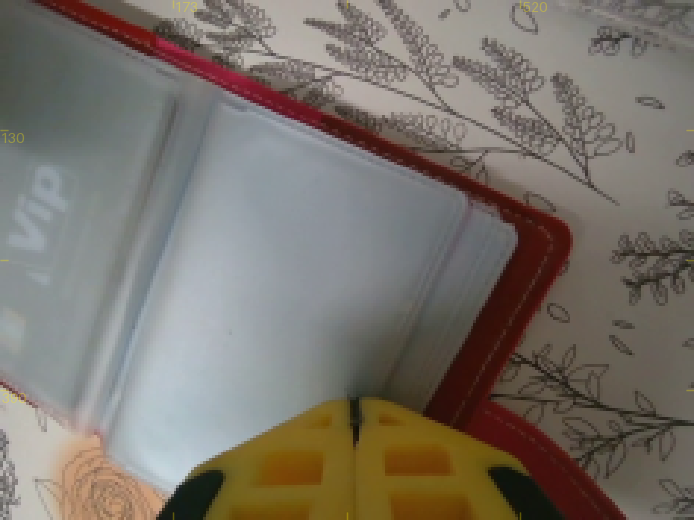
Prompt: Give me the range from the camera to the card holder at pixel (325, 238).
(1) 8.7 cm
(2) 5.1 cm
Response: (1)

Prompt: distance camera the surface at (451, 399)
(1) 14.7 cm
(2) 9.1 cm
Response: (2)

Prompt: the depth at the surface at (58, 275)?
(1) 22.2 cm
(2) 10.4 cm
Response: (2)

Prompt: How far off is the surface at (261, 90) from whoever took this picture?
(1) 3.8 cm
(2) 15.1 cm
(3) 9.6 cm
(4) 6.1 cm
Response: (3)

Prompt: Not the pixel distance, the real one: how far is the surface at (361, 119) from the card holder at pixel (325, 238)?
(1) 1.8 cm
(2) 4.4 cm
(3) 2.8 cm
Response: (3)

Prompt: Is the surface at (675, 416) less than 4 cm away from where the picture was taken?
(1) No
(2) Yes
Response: (1)

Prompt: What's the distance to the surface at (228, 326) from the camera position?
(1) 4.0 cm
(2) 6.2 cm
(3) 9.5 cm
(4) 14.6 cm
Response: (3)

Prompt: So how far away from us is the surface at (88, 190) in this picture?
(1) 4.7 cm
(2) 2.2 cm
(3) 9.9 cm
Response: (3)

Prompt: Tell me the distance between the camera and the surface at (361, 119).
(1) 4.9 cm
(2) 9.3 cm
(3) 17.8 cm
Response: (2)

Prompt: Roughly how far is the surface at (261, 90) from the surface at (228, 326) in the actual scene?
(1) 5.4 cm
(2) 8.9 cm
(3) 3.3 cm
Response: (1)

